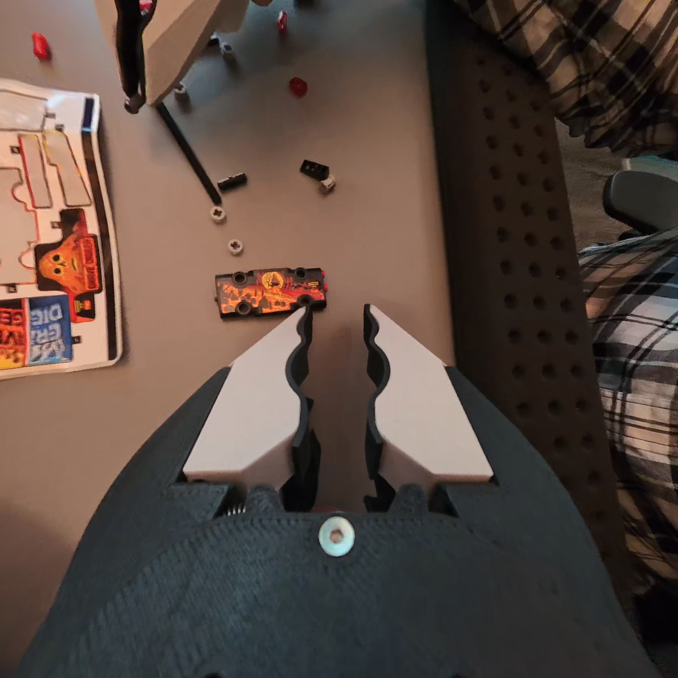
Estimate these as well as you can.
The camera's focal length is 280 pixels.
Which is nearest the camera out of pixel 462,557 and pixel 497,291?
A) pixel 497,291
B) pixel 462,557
B) pixel 462,557
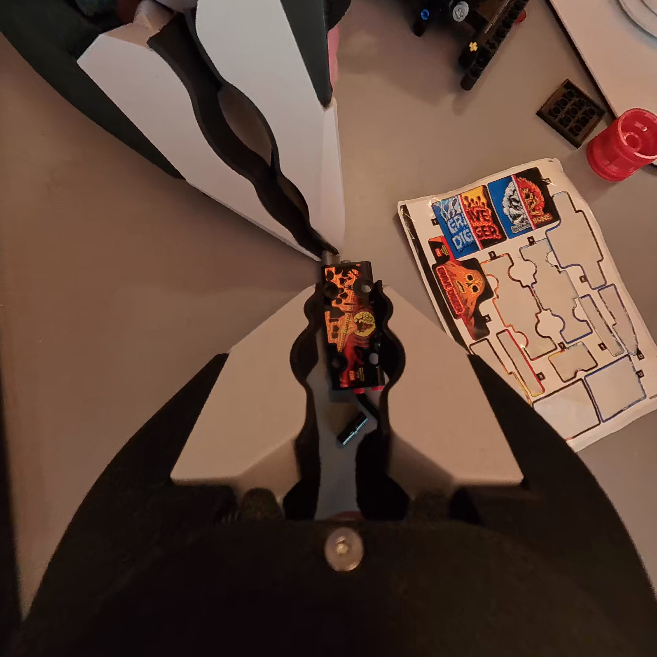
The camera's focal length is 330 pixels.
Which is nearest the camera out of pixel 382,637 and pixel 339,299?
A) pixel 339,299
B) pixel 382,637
B) pixel 382,637
